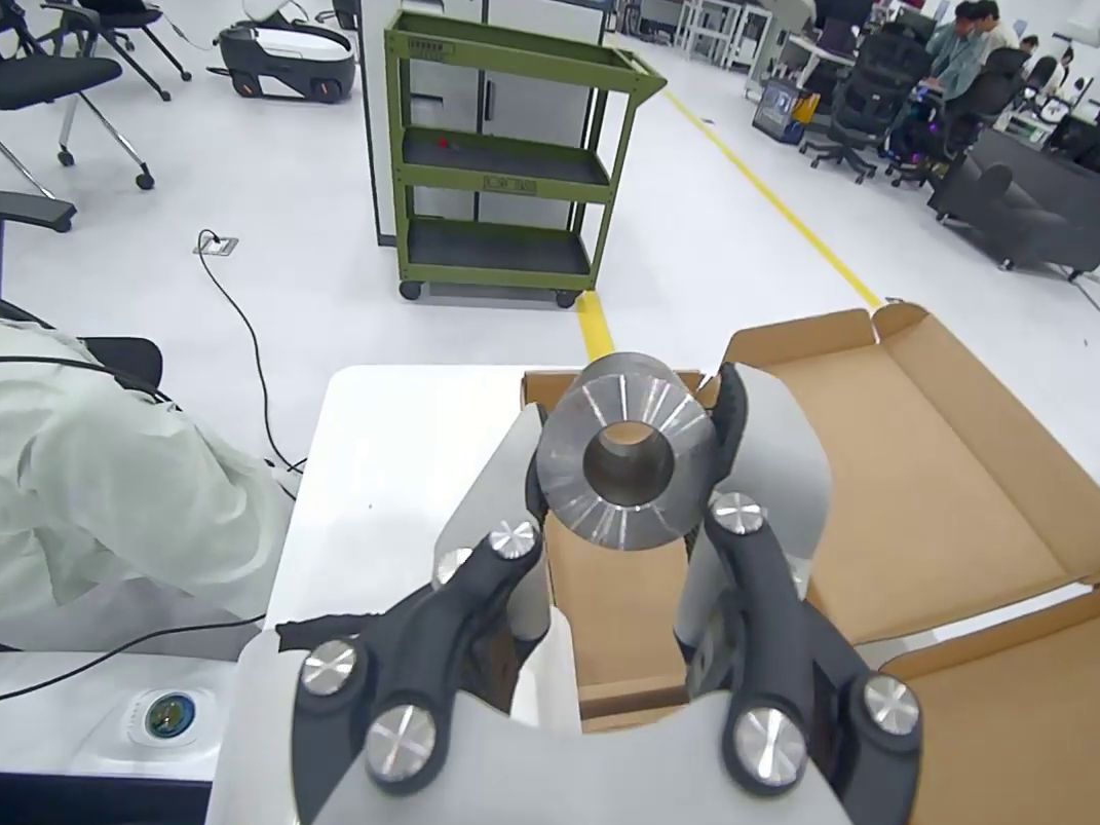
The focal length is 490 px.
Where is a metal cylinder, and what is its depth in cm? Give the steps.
Position in the image: (616, 485)
Opposite edges: (575, 531), (685, 387)
Apparent span = √((685 - 575)² + (531 - 387)²) = 181 px
Actual span ≈ 4.0 cm
Distance = focal length · actual span / apparent span = 490 · 4.0 / 181 = 10.8 cm
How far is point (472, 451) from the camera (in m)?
0.52
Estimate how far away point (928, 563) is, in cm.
39.7
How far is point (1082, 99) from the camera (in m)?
2.34
